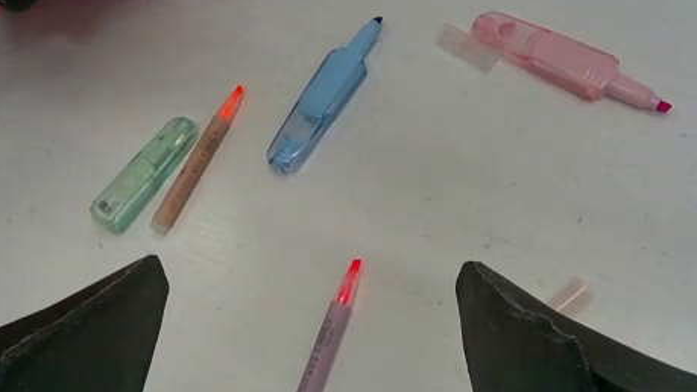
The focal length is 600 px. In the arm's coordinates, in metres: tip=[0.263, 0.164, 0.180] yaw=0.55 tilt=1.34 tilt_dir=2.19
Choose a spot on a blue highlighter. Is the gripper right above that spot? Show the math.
Blue highlighter: at (319, 107)
Where the gripper would land: (414, 380)
Offset right in the image ≈ -0.044 m
Offset up in the image ≈ 0.155 m
Image right, in the arm's axes = (cos(yaw), sin(yaw)) = (cos(0.55), sin(0.55)) = (0.853, 0.523)
Image up, in the arm's axes = (-sin(yaw), cos(yaw)) = (-0.523, 0.853)
Move = offset right × image right + offset up × image up = -0.044 × (0.853, 0.523) + 0.155 × (-0.523, 0.853) = (-0.119, 0.109) m
New position = tip + move = (0.263, 0.164) + (-0.119, 0.109) = (0.144, 0.273) m
Length of the move = √((-0.119)² + 0.109²) = 0.161 m
Lined up (within 0.02 m)? 0.161 ≥ 0.02, so no
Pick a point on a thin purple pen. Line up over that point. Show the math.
Thin purple pen: at (316, 360)
Where the gripper would land: (414, 380)
Offset right in the image ≈ -0.048 m
Offset up in the image ≈ 0.010 m
Image right, in the arm's axes = (cos(yaw), sin(yaw)) = (cos(0.55), sin(0.55)) = (0.853, 0.523)
Image up, in the arm's axes = (-sin(yaw), cos(yaw)) = (-0.523, 0.853)
Move = offset right × image right + offset up × image up = -0.048 × (0.853, 0.523) + 0.010 × (-0.523, 0.853) = (-0.046, -0.017) m
New position = tip + move = (0.263, 0.164) + (-0.046, -0.017) = (0.217, 0.147) m
Length of the move = √((-0.046)² + (-0.017)²) = 0.049 m
Lined up already (within 0.02 m)? 0.049 ≥ 0.02, so no
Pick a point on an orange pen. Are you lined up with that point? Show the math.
Orange pen: at (198, 158)
Where the gripper would land: (414, 380)
Offset right in the image ≈ -0.124 m
Offset up in the image ≈ 0.136 m
Image right, in the arm's axes = (cos(yaw), sin(yaw)) = (cos(0.55), sin(0.55)) = (0.853, 0.523)
Image up, in the arm's axes = (-sin(yaw), cos(yaw)) = (-0.523, 0.853)
Move = offset right × image right + offset up × image up = -0.124 × (0.853, 0.523) + 0.136 × (-0.523, 0.853) = (-0.177, 0.051) m
New position = tip + move = (0.263, 0.164) + (-0.177, 0.051) = (0.086, 0.215) m
Length of the move = √((-0.177)² + 0.051²) = 0.184 m
Lined up (within 0.02 m)? 0.184 ≥ 0.02, so no
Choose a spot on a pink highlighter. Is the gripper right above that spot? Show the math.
Pink highlighter: at (555, 56)
Where the gripper would land: (414, 380)
Offset right in the image ≈ 0.089 m
Offset up in the image ≈ 0.165 m
Image right, in the arm's axes = (cos(yaw), sin(yaw)) = (cos(0.55), sin(0.55)) = (0.853, 0.523)
Image up, in the arm's axes = (-sin(yaw), cos(yaw)) = (-0.523, 0.853)
Move = offset right × image right + offset up × image up = 0.089 × (0.853, 0.523) + 0.165 × (-0.523, 0.853) = (-0.010, 0.187) m
New position = tip + move = (0.263, 0.164) + (-0.010, 0.187) = (0.253, 0.351) m
Length of the move = √((-0.010)² + 0.187²) = 0.187 m
Lined up (within 0.02 m)? 0.187 ≥ 0.02, so no
